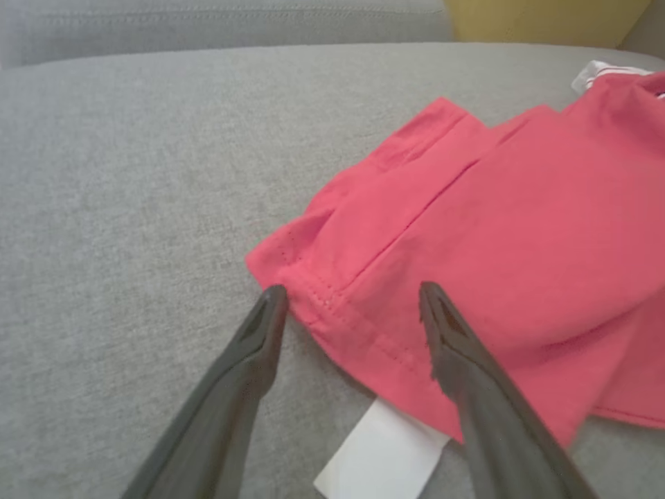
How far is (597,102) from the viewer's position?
0.624 feet

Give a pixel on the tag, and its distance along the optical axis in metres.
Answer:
(386,450), 0.098 metres

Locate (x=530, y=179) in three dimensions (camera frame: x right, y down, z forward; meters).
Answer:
(0.074, -0.026, 0.122)

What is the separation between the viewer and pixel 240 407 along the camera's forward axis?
6.9 cm

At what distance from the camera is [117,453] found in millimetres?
91

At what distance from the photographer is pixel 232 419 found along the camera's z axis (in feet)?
0.215

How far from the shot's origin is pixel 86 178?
0.146 metres

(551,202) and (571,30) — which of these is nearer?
(551,202)

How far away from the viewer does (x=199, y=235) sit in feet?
0.441

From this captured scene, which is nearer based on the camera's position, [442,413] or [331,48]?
[442,413]

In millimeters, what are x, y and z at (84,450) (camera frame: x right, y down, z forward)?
(-68, 55, 90)

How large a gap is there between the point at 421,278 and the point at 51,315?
0.120m

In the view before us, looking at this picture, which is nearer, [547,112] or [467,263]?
[467,263]

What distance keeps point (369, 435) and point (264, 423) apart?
0.032 metres

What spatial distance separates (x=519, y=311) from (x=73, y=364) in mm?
137

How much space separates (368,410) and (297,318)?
3.7 centimetres

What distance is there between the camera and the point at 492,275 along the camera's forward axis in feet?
0.350

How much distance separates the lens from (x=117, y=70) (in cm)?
20.7
